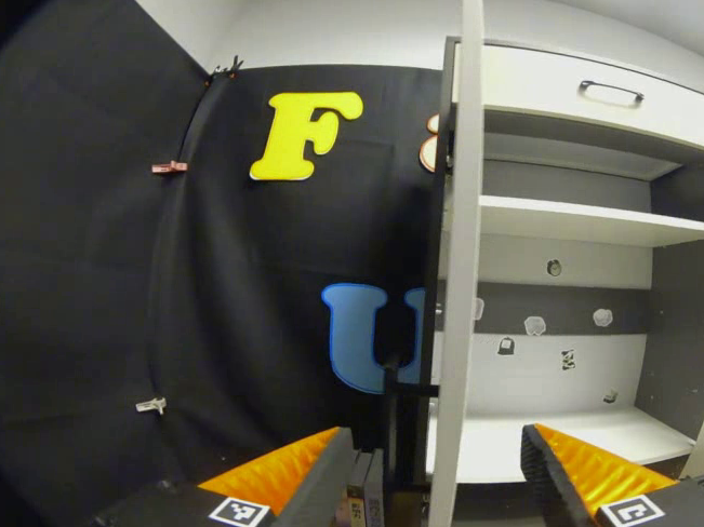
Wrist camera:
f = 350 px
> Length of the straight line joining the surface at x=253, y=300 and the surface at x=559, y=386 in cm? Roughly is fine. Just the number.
78
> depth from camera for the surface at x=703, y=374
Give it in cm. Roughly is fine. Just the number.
34
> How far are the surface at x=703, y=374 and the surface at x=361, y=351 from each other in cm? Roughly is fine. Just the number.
75
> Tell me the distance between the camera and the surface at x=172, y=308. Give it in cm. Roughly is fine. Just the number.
86
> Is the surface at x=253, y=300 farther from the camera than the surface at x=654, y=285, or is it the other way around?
surface at x=253, y=300
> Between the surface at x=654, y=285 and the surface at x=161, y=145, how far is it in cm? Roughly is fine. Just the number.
133
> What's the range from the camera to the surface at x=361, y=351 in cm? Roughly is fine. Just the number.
81
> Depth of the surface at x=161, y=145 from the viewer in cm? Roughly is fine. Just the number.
82
